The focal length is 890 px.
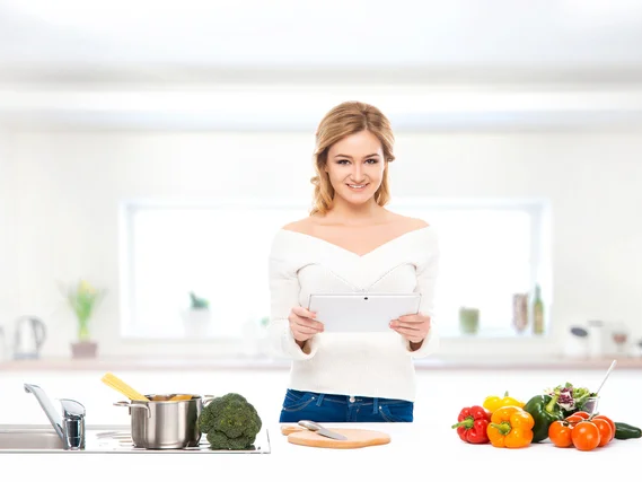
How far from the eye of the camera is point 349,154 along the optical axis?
8.60 ft

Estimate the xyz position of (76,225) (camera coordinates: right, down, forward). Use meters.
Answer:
(-1.55, -0.10, 5.64)

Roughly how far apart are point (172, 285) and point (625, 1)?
11.2 ft

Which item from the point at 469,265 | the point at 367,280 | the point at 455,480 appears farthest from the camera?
the point at 469,265

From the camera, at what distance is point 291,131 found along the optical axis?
5.59 metres

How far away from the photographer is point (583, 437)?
209cm

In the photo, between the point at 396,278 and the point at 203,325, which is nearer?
the point at 396,278

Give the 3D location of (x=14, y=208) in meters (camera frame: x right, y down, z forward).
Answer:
(-1.93, -0.21, 5.62)

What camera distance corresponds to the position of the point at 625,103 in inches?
196

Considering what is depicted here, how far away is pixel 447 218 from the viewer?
6.00m

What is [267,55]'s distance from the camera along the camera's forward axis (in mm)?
4615

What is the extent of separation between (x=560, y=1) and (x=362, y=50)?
1090 millimetres

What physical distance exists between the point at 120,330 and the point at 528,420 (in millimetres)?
3925

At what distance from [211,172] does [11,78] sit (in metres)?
1.31

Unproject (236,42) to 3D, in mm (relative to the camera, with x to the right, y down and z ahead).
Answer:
(-415, -974, 4369)

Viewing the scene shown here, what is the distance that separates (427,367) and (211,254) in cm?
179

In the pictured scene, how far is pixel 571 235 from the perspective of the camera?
18.6 feet

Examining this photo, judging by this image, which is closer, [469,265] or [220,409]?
[220,409]

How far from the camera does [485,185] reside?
564 centimetres

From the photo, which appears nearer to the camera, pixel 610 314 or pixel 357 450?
pixel 357 450

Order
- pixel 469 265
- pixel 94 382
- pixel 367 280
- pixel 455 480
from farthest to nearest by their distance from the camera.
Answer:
pixel 469 265 → pixel 94 382 → pixel 367 280 → pixel 455 480

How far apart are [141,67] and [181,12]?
3.29 feet

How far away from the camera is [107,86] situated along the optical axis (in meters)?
5.11
